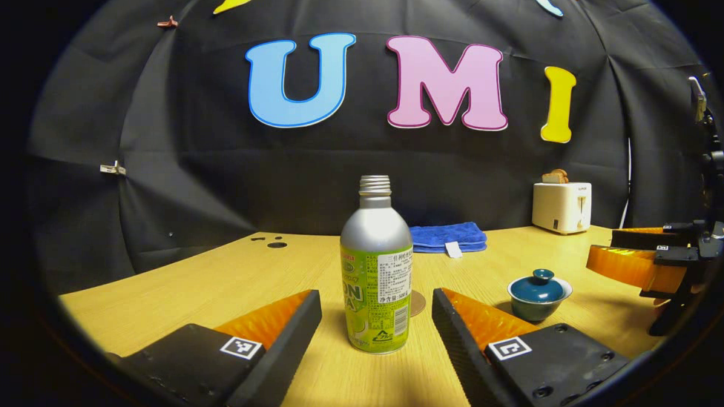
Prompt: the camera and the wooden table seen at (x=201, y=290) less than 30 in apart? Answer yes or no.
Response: yes

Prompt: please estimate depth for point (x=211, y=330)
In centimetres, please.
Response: It's about 8.3 cm away.

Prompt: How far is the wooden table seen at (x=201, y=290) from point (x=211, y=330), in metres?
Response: Roughly 0.323 m.

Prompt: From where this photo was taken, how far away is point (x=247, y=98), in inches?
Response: 21.6 in from the camera.

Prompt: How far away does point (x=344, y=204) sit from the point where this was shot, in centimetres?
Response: Looks like 64.5 cm.

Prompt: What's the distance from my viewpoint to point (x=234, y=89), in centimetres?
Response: Point (x=234, y=89) sits about 53.9 cm away.

